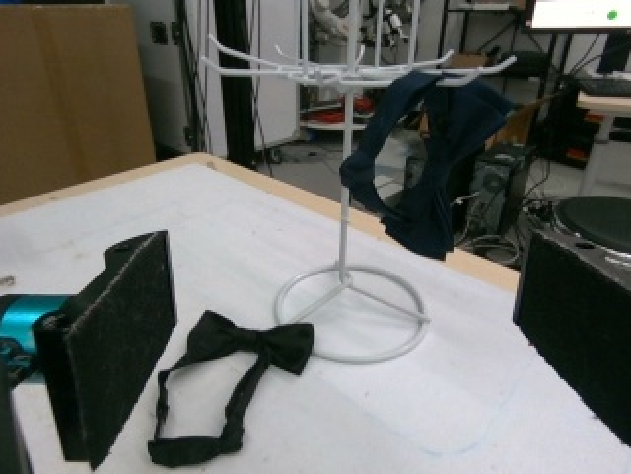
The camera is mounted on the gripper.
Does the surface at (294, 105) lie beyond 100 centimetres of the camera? yes
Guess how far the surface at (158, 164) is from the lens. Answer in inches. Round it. Its depth is about 31 inches.
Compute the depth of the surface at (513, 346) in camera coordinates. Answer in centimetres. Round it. Looks like 35 centimetres.
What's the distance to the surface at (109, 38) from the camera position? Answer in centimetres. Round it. That's 182 centimetres.
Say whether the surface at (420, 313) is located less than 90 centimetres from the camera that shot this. yes
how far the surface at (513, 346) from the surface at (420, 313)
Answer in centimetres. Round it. Roughly 8 centimetres.
